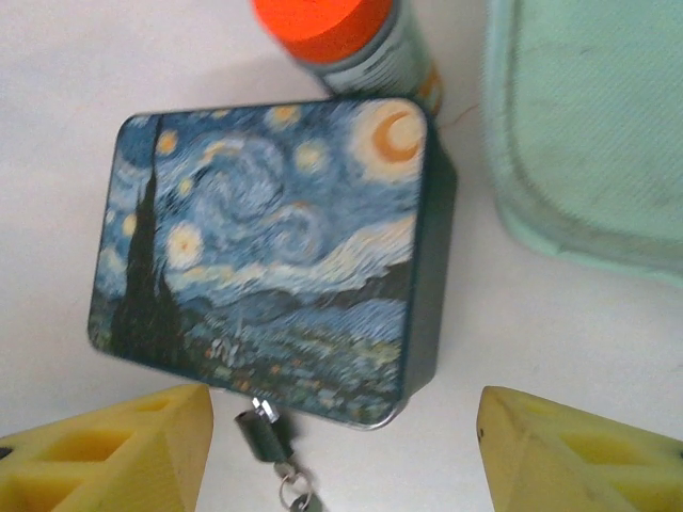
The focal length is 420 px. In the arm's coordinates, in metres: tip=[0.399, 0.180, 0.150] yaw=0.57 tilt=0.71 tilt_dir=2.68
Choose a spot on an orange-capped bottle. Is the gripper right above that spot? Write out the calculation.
Orange-capped bottle: pixel (358, 32)
Where the gripper would land: (424, 365)
Gap right in the picture: about -0.010 m
Gap up in the picture: about 0.117 m
Picture right, in the arm's axes = (cos(yaw), sin(yaw)) = (cos(0.57), sin(0.57)) = (0.842, 0.540)
Picture up, in the arm's axes = (-sin(yaw), cos(yaw)) = (-0.540, 0.842)
Move = gap right * picture right + gap up * picture up = -0.010 * (0.842, 0.540) + 0.117 * (-0.540, 0.842) = (-0.072, 0.093) m
Target = tip + move = (0.399, 0.180) + (-0.072, 0.093) = (0.327, 0.273) m
Distance to move = sqrt((-0.072)^2 + 0.093^2) = 0.118 m
Lined up (within 0.02 m)? 0.118 >= 0.02, so no
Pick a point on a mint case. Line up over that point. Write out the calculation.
Mint case: pixel (587, 128)
Where the gripper would land: (424, 365)
Gap right in the picture: about 0.058 m
Gap up in the picture: about 0.073 m
Picture right, in the arm's axes = (cos(yaw), sin(yaw)) = (cos(0.57), sin(0.57)) = (0.842, 0.540)
Picture up, in the arm's axes = (-sin(yaw), cos(yaw)) = (-0.540, 0.842)
Move = gap right * picture right + gap up * picture up = 0.058 * (0.842, 0.540) + 0.073 * (-0.540, 0.842) = (0.009, 0.093) m
Target = tip + move = (0.399, 0.180) + (0.009, 0.093) = (0.408, 0.273) m
Distance to move = sqrt(0.009^2 + 0.093^2) = 0.093 m
Lined up already (within 0.02 m)? 0.093 >= 0.02, so no
